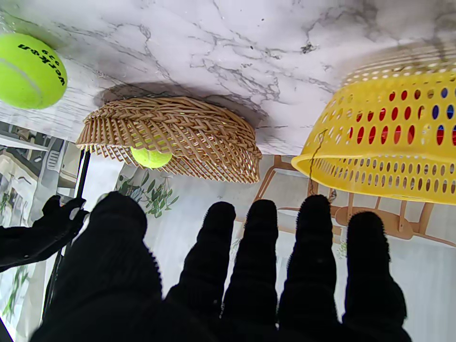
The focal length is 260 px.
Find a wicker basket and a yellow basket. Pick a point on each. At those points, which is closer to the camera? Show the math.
Wicker basket: at (181, 126), depth ≈ 27.8 cm
Yellow basket: at (434, 137), depth ≈ 14.0 cm
Depths: 14.0 < 27.8
Answer: yellow basket
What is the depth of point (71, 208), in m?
0.259
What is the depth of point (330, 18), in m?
0.145
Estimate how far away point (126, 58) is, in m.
0.240
